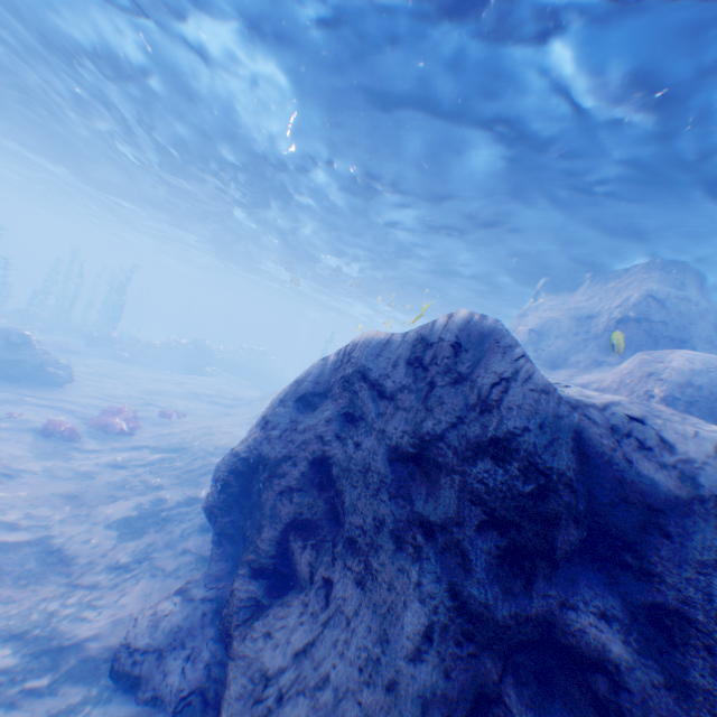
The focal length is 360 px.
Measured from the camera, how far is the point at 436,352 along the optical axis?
479 cm

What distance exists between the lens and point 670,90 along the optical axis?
678 cm

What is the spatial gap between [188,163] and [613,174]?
1787 cm

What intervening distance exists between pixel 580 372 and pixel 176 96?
52.9 feet

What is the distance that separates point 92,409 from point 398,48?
18.2 meters

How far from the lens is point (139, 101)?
13.7 meters

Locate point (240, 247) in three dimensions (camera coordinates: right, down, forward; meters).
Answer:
(-10.43, -9.84, 31.64)

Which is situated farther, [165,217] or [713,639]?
[165,217]

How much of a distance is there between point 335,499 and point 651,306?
11313 millimetres

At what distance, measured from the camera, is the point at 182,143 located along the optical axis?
15.9 meters

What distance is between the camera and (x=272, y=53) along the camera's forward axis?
918cm

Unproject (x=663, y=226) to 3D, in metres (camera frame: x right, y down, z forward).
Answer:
(8.95, -3.86, 10.52)

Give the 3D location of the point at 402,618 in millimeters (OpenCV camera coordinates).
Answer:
(439, 2586, 3559)

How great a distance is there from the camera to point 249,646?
13.7 feet

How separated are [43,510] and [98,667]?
494cm

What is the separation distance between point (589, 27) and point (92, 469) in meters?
15.9

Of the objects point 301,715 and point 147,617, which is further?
point 147,617

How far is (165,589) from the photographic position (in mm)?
6996

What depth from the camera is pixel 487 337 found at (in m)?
4.50

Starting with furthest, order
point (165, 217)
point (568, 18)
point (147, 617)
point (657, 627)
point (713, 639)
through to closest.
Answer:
point (165, 217) → point (568, 18) → point (147, 617) → point (657, 627) → point (713, 639)

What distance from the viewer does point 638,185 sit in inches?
367

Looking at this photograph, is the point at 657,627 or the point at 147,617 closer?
the point at 657,627

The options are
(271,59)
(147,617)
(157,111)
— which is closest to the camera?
(147,617)
